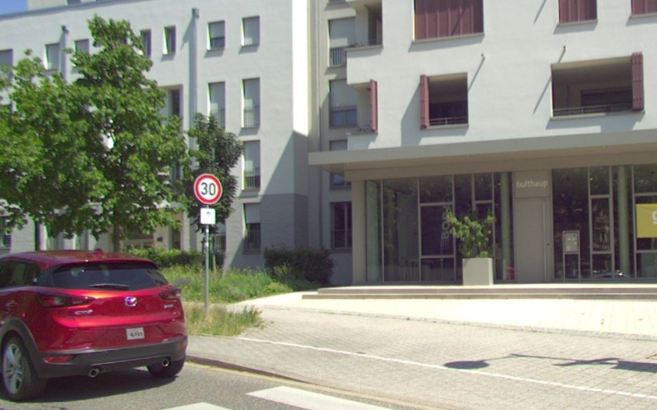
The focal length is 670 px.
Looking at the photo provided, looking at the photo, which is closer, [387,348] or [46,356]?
[46,356]

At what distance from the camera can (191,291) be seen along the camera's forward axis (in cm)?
715

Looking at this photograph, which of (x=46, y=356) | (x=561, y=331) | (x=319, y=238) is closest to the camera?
(x=46, y=356)

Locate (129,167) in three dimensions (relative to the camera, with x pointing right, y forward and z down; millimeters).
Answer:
(-4196, 15313, -758)

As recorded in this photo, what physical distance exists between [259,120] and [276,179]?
2934 mm

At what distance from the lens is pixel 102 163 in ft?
57.2

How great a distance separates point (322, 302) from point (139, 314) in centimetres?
1221

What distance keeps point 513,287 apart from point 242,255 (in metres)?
16.4

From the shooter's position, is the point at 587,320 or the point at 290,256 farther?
the point at 290,256

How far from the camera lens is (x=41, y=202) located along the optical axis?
16.6m

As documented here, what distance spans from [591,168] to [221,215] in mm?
13327

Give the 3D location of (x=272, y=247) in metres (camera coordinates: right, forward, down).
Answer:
(-2.45, 31.26, 1.89)

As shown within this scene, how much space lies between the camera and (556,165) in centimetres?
1992

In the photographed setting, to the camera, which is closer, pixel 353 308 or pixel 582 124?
pixel 353 308

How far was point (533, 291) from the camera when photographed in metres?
17.0

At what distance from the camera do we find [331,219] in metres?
31.9

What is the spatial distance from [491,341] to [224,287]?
1276 cm

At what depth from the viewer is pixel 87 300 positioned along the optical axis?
6.53 m

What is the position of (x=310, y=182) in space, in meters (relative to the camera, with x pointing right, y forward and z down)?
(-0.78, 32.31, -1.04)

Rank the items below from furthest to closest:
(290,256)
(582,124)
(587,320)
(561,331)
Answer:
(290,256) → (582,124) → (587,320) → (561,331)

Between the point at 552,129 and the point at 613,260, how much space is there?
14.3 feet

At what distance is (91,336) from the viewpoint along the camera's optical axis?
6.53m

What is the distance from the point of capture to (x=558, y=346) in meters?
9.63
